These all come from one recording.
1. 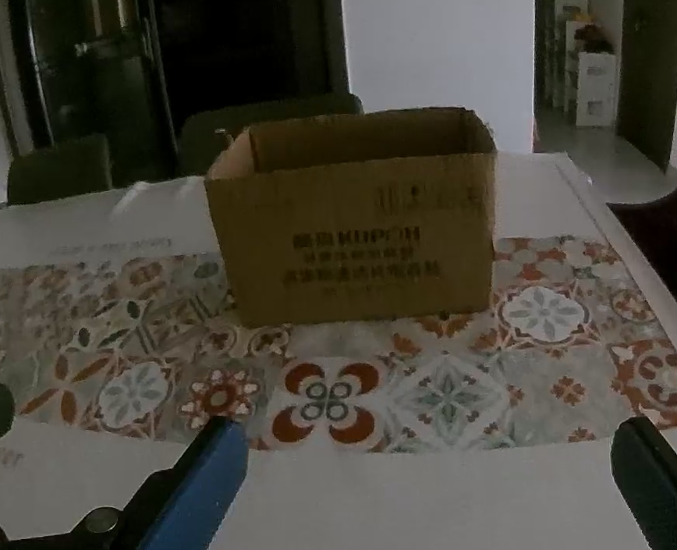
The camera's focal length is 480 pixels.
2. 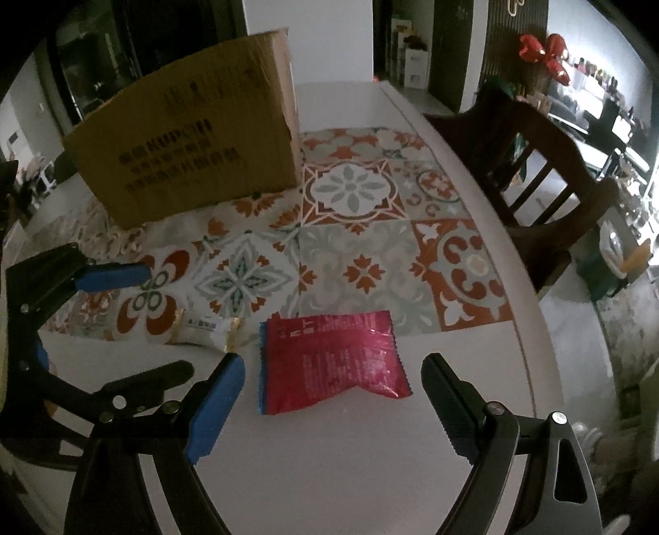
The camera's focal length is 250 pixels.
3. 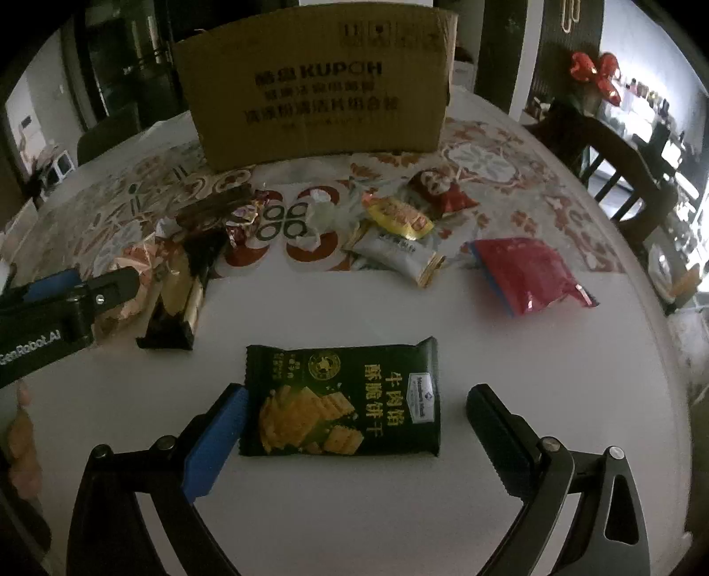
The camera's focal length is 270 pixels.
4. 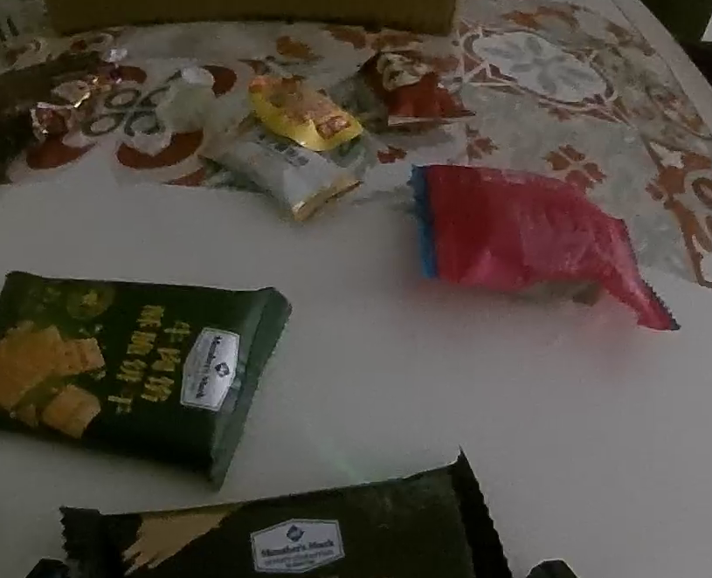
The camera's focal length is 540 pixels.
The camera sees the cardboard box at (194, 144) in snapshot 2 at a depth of 16.6 cm.
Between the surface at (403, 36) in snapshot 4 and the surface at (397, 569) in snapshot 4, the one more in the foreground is the surface at (397, 569) in snapshot 4.
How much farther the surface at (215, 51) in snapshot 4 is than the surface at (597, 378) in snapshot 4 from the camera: 10.1 cm.
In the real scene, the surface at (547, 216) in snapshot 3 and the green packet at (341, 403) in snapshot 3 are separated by 22.1 cm, point to point.
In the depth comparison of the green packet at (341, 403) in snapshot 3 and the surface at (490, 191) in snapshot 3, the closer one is the green packet at (341, 403) in snapshot 3.
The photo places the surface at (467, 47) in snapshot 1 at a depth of 134.4 cm.
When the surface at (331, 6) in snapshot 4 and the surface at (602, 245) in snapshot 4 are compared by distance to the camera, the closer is the surface at (602, 245) in snapshot 4.
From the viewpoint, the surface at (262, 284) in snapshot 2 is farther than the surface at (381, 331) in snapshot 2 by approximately 3.5 cm.
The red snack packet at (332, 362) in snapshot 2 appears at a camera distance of 12.4 cm.
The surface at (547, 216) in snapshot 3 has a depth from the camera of 18.6 cm.
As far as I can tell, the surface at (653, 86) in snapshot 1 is 239.5 cm from the camera.
